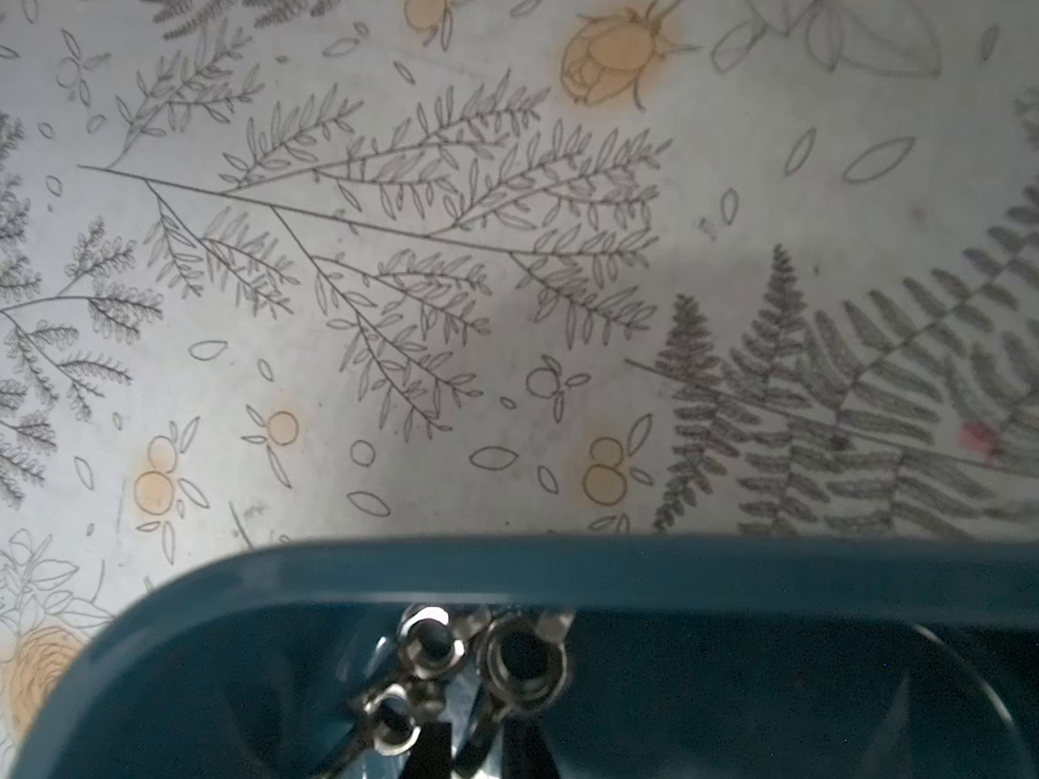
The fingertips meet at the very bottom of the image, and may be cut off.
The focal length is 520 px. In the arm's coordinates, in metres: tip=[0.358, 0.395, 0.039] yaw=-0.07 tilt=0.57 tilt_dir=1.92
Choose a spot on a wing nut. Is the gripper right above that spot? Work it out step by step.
Wing nut: pixel (516, 664)
Spot straight below the gripper: (478, 750)
Offset right in the image ≈ 0.004 m
Offset up in the image ≈ 0.010 m
Image right, in the arm's axes = (cos(yaw), sin(yaw)) = (cos(-0.07), sin(-0.07)) = (0.998, -0.070)
Image up, in the arm's axes = (-sin(yaw), cos(yaw)) = (0.070, 0.998)
Move = offset right · image right + offset up · image up = 0.004 · (0.998, -0.070) + 0.010 · (0.070, 0.998) = (0.005, 0.010) m
Goal = tip + move = (0.358, 0.395) + (0.005, 0.010) = (0.363, 0.405) m
Length of the move = √(0.005² + 0.010²) = 0.011 m
Lined up (within 0.02 m)? 0.011 < 0.02, so yes
